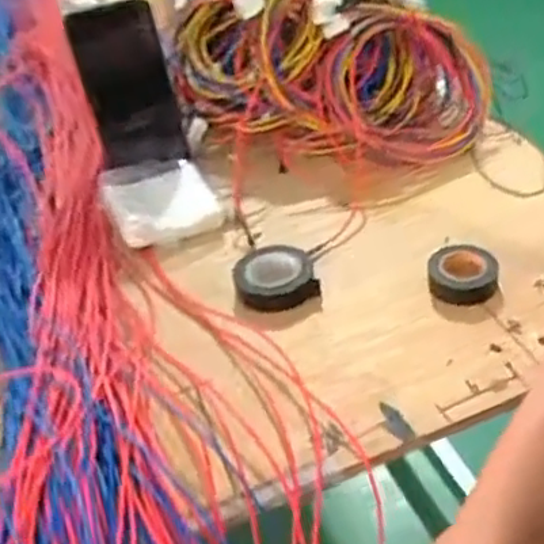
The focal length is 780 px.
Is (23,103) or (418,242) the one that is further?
(23,103)

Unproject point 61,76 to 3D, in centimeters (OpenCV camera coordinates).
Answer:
(-23.9, -22.4, 94.0)

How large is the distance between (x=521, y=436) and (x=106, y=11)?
52.1cm

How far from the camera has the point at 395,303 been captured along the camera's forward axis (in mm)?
579

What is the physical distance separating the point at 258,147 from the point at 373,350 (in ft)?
0.869

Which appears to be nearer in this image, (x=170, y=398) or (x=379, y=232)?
(x=170, y=398)

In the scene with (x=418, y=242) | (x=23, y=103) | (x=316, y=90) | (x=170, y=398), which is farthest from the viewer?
(x=23, y=103)

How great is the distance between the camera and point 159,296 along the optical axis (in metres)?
0.629

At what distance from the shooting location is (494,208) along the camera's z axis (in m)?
0.650

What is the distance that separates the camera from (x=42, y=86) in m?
0.893

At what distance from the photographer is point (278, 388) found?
1.708 feet

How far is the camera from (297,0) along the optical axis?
29.94 inches

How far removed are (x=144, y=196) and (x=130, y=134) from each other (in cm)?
13.9

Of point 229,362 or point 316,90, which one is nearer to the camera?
point 229,362

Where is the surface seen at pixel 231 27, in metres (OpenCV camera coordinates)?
(-0.038, -0.243, 0.793)

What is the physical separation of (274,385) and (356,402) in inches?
2.20

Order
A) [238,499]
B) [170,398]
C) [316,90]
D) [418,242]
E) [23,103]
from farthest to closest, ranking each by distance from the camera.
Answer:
[23,103], [316,90], [418,242], [170,398], [238,499]

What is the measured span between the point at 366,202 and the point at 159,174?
195 mm

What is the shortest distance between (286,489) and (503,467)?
0.169 metres

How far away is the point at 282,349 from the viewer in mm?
555

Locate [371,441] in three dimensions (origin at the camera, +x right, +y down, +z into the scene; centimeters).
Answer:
(6.3, 10.7, 48.3)

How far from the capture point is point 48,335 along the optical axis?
559 mm

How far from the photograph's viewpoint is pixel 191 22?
81.1cm
